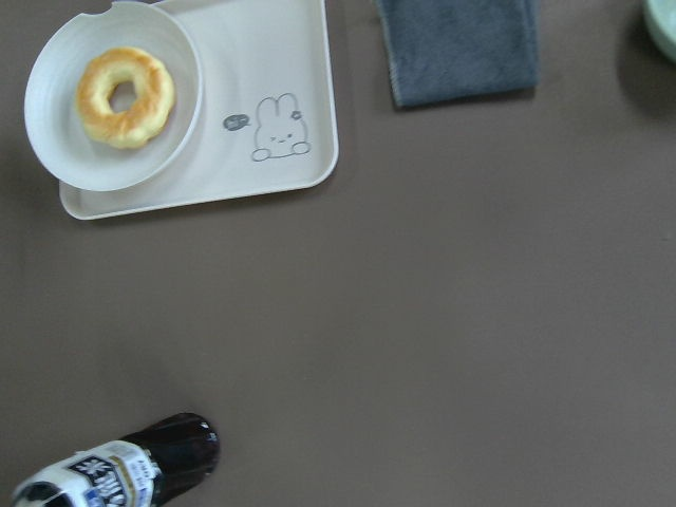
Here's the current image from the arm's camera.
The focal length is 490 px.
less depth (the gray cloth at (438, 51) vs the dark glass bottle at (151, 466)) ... The dark glass bottle.
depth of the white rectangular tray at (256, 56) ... 0.49 meters.
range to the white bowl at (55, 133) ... 0.52 meters.
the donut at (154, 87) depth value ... 0.48 meters.
